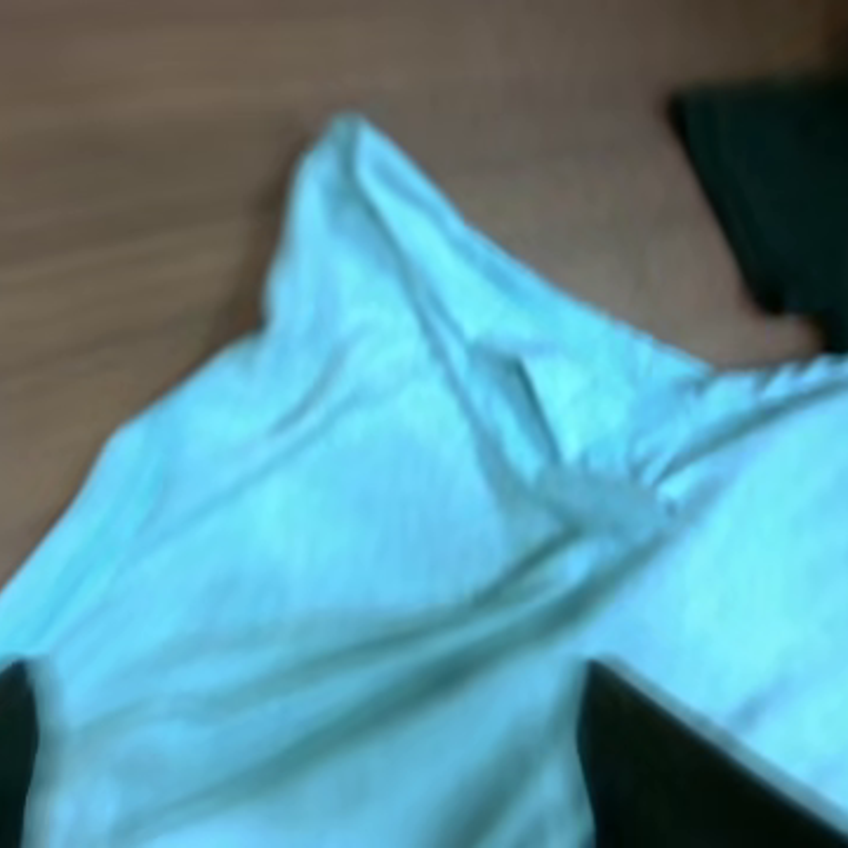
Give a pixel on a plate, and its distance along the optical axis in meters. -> not in the image
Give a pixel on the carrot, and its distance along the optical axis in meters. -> not in this picture
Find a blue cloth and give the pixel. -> (502, 542)
